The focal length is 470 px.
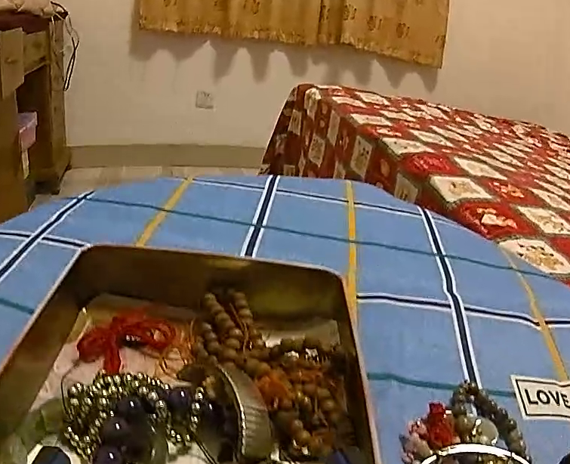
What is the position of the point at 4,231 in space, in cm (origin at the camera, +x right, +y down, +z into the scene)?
(-21.3, -0.9, 31.3)

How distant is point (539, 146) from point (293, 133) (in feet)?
2.574

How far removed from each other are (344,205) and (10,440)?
13.95 inches

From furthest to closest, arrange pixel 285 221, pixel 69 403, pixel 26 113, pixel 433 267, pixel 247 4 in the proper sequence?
pixel 247 4 → pixel 26 113 → pixel 285 221 → pixel 433 267 → pixel 69 403

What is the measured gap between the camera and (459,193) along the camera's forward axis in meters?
0.630

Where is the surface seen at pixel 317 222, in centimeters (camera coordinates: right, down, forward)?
(2.8, -0.9, 40.4)

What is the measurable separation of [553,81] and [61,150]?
8.918ft

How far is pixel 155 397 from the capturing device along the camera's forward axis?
0.173 meters

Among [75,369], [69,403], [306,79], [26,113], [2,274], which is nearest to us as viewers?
[69,403]

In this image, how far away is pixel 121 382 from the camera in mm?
183

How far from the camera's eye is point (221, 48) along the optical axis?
2064 millimetres

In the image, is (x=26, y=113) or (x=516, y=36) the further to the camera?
(x=516, y=36)

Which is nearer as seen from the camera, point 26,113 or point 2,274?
point 2,274

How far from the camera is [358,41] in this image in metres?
2.064

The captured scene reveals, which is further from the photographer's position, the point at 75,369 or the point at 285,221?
the point at 285,221

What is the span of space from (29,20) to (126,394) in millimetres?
1499

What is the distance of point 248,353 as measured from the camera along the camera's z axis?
0.715ft

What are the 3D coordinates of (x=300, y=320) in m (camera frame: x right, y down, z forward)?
(0.010, 0.051, 0.269)

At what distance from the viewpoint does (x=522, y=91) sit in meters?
2.402

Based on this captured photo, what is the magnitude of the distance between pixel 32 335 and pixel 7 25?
3.763 ft

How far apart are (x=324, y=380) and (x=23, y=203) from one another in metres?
1.366

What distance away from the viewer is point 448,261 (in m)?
0.379

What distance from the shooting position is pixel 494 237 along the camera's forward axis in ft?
1.746
